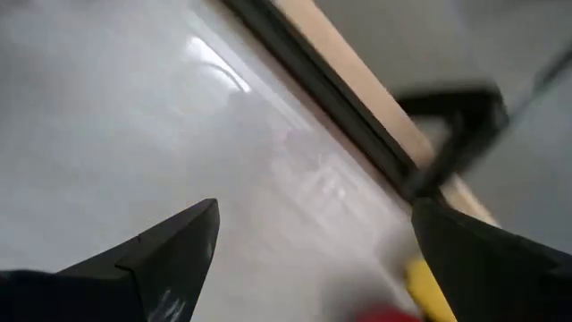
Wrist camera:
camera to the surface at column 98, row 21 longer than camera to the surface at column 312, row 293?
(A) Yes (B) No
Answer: B
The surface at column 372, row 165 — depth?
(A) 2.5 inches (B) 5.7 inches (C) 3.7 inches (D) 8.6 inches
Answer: D
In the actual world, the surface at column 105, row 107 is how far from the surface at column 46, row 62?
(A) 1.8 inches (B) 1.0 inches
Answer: A
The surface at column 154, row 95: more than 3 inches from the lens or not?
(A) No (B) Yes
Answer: B
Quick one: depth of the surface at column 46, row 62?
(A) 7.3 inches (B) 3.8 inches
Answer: A
